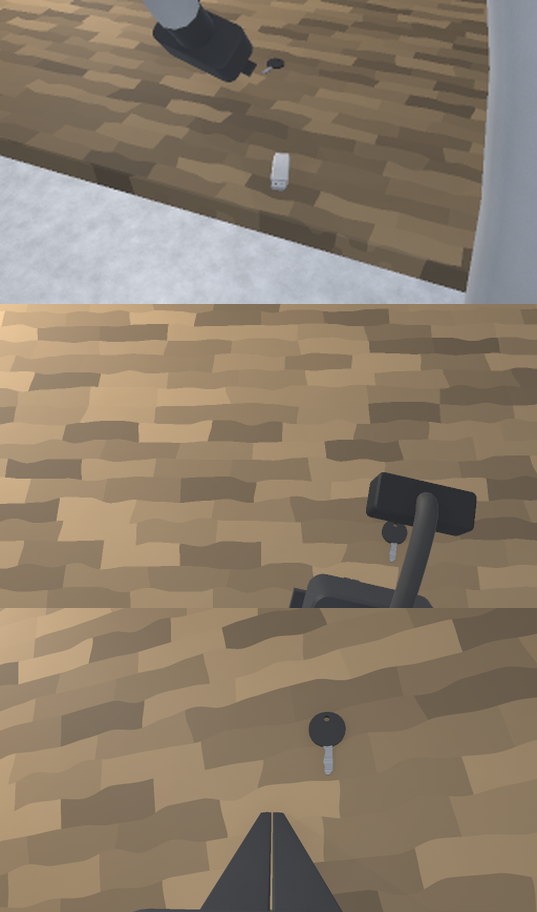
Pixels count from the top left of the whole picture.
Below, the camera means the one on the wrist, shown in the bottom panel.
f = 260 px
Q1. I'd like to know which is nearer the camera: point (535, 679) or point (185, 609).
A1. Point (535, 679) is nearer the lens.

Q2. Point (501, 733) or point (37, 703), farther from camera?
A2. Point (37, 703).

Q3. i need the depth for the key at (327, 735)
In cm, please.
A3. It's 16.8 centimetres away.

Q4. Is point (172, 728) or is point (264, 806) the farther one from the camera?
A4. That's point (172, 728).

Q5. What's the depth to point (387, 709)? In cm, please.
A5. Maybe 16.8 centimetres.

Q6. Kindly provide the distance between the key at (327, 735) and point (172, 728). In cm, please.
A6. Around 11.3 centimetres.

